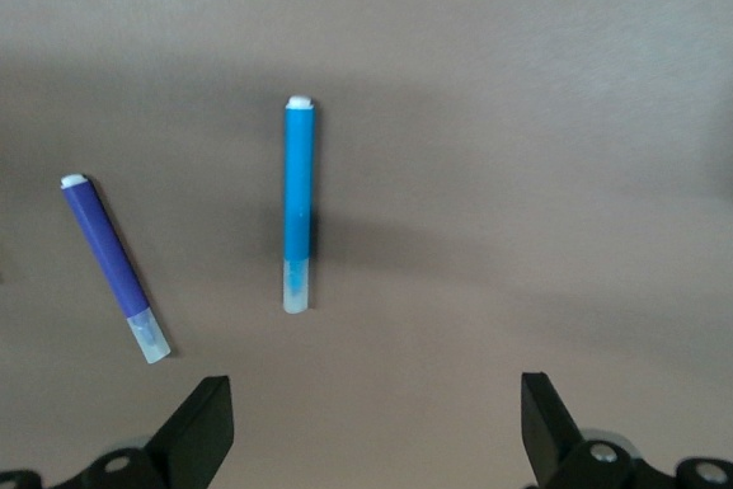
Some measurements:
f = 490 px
TCP aim correction toward the blue marker at <80, 194>	left 19.4 cm, up 4.9 cm
end effector to the blue marker at <80, 194> axial	15.0 cm
